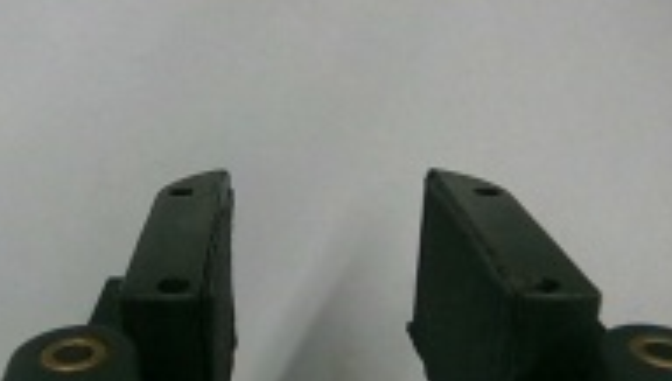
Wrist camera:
point (x=498, y=193) observed depth (cm):
10
spatial distance point (x=516, y=22) to point (x=288, y=361) (cm):
9
camera depth of point (x=288, y=361) (cm):
13
point (x=516, y=22) camera depth (cm):
17
point (x=183, y=113) to point (x=327, y=221) dist (cm):
4
lens-to-point (x=183, y=113) distance (cm):
15
